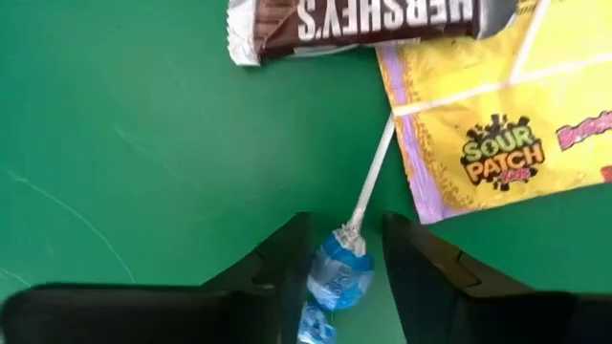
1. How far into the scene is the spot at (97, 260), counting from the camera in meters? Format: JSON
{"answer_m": 0.120}
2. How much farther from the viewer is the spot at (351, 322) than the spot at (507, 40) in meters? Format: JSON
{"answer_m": 0.024}
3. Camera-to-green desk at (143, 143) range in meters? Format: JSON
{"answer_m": 0.116}
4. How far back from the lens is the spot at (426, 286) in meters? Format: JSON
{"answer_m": 0.072}
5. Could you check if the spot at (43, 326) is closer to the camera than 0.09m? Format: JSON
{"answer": true}
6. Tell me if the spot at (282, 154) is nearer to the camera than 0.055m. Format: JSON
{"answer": false}
